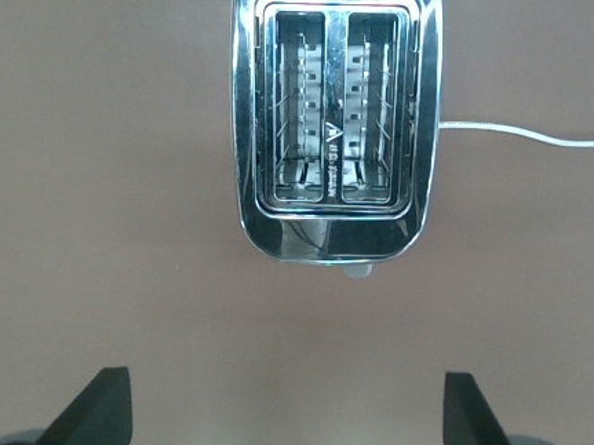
gripper tip distance to the toaster @ (335,153) ... 10 inches
